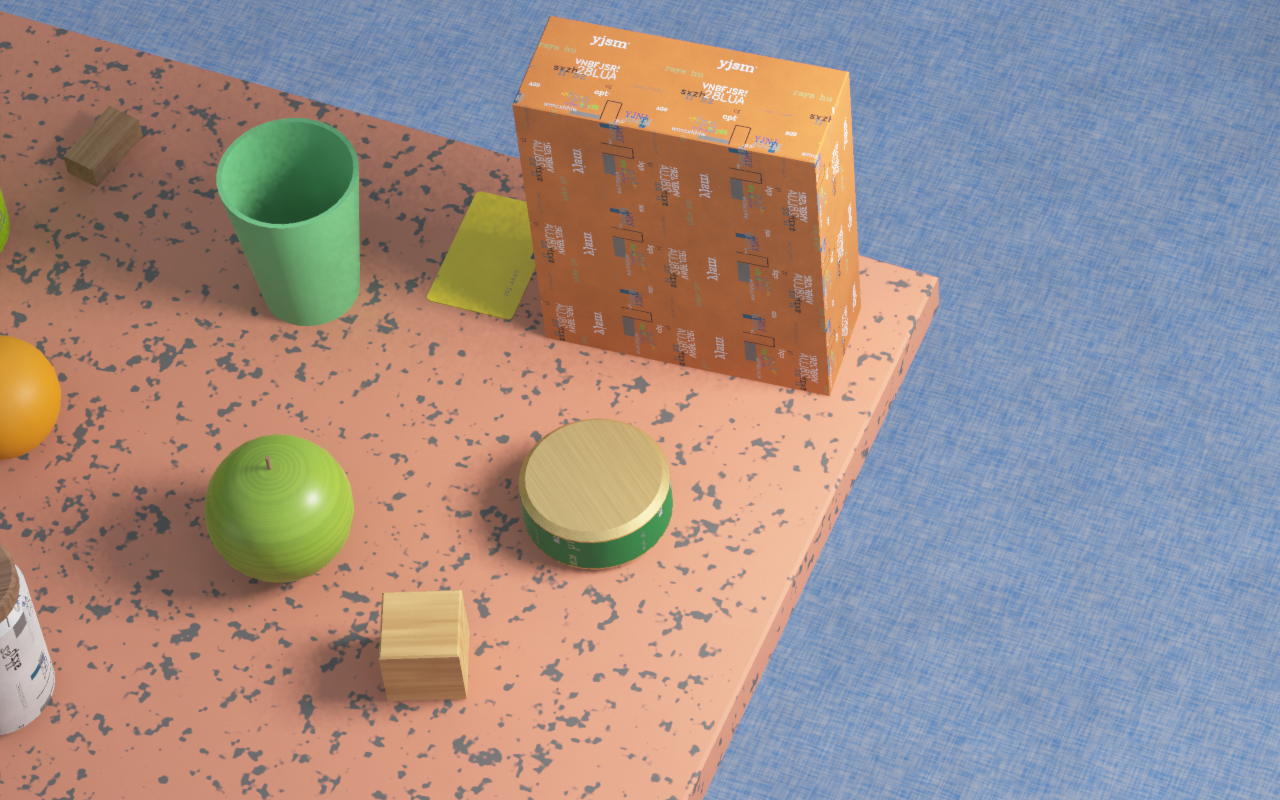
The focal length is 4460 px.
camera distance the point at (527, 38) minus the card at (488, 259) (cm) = 136
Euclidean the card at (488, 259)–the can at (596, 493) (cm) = 21
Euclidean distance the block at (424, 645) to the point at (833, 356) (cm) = 30
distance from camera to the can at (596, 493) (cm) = 249
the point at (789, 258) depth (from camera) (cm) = 247
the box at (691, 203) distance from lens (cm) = 245
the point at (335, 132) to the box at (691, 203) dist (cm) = 24
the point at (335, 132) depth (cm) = 256
